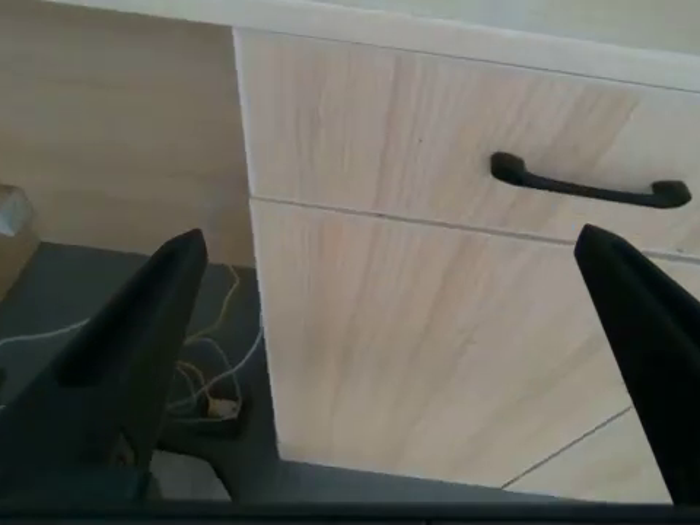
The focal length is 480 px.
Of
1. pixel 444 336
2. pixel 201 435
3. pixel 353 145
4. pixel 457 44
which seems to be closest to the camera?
pixel 457 44

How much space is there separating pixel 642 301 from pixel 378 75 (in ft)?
0.709

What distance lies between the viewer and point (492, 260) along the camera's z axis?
42.5 centimetres

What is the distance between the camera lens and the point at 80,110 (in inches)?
36.16

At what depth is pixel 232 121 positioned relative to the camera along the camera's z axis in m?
0.898

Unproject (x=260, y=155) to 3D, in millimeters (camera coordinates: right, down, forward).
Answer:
(-62, -74, 335)

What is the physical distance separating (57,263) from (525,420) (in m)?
1.143

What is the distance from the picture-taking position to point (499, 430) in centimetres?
76.6

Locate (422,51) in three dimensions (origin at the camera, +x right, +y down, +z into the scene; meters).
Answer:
(0.039, -0.114, 0.258)

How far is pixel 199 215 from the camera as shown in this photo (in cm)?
113.7

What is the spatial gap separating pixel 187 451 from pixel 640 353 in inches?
43.74

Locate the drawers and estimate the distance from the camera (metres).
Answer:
(508,277), 0.447 metres

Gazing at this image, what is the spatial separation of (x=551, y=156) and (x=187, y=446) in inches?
39.55

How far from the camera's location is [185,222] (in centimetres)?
116.1

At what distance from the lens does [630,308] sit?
0.318 feet

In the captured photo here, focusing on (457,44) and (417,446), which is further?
(417,446)

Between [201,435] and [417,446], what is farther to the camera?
[201,435]

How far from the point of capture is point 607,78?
10.38 inches
